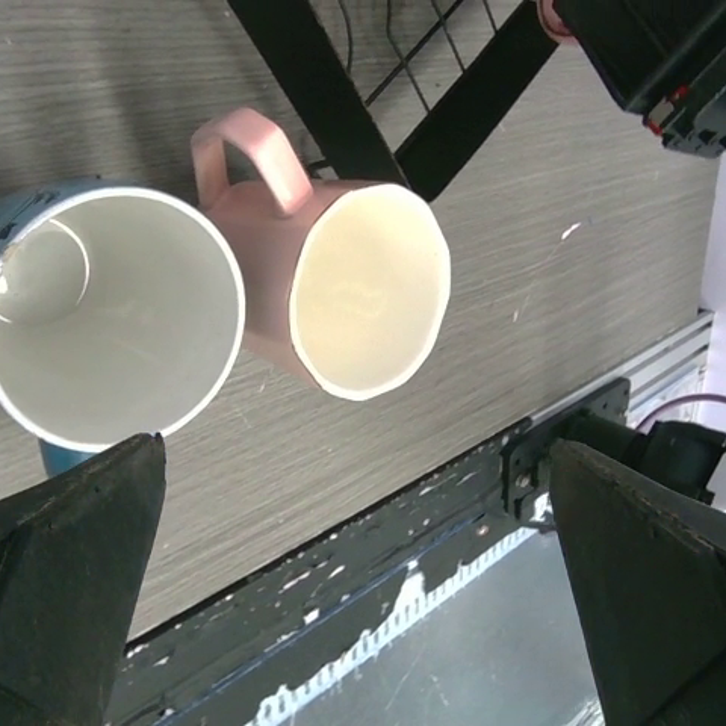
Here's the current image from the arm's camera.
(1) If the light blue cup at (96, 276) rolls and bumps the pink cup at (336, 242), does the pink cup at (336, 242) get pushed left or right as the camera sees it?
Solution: Right.
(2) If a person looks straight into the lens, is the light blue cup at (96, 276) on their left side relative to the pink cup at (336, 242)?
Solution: No.
